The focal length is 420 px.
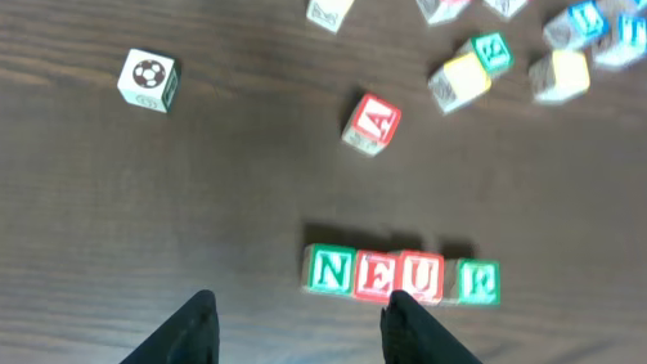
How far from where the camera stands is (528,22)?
382mm

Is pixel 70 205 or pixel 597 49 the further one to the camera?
pixel 597 49

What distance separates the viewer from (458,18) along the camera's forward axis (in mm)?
367

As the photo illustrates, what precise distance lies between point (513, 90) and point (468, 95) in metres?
0.068

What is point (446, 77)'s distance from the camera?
320 millimetres

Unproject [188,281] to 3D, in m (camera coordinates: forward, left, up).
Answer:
(0.279, 0.091, -0.067)

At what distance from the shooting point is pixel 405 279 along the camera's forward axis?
280mm

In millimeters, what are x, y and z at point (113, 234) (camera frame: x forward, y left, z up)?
(274, 142, -36)

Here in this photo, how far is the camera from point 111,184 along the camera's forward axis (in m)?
0.280

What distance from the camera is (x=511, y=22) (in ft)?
1.242

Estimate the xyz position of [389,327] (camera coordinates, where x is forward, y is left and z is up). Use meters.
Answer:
(0.078, -0.012, -0.026)

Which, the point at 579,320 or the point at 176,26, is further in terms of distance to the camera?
the point at 579,320

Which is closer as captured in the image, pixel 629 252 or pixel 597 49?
pixel 629 252

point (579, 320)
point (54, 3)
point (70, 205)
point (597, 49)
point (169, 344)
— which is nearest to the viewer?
point (169, 344)

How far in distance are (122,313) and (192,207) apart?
0.081m

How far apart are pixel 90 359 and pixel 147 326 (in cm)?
3.8

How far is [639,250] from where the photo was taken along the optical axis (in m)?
0.357

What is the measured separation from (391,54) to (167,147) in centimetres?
19.4

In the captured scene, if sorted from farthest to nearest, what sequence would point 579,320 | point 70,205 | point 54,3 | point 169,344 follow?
point 579,320
point 54,3
point 70,205
point 169,344

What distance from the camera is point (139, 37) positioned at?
30.5 cm

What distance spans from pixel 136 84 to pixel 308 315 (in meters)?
0.194

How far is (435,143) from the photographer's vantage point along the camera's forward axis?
33.8 centimetres

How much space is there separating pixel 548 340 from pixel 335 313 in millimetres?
164
